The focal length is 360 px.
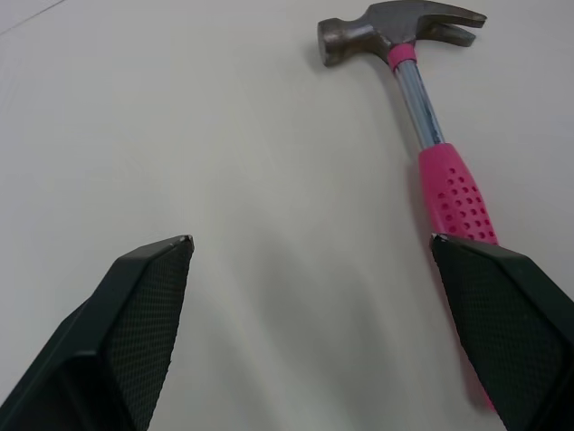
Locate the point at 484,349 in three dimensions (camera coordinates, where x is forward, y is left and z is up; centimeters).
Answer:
(7.5, -4.2, -2.9)

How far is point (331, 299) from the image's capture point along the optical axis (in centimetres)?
14.9

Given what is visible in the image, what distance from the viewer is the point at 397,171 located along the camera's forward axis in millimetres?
162

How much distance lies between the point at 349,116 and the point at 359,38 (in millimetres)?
40

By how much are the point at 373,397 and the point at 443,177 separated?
0.301ft

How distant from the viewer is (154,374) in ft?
0.235

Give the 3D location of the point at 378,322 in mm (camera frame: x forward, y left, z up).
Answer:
(143, -37, -43)

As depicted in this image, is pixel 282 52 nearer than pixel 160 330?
No

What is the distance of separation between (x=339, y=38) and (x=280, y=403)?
17.0cm

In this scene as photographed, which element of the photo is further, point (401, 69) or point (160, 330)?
point (401, 69)

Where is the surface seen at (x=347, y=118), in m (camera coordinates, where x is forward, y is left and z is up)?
(0.175, -0.029, 0.048)

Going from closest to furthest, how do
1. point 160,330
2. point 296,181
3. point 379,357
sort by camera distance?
point 160,330 < point 379,357 < point 296,181

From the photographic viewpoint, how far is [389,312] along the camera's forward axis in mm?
143

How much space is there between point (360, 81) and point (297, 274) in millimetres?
103

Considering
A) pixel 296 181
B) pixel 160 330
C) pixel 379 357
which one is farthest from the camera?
pixel 296 181

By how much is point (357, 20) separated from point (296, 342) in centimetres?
15.7

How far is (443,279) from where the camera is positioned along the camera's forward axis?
0.096m

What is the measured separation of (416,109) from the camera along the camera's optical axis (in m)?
0.161

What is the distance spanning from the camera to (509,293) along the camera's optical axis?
0.067 metres

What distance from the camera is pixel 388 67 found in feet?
0.588

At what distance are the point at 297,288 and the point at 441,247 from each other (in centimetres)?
7.1

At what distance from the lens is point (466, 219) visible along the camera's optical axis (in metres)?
0.141

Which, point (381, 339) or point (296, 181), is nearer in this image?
point (381, 339)
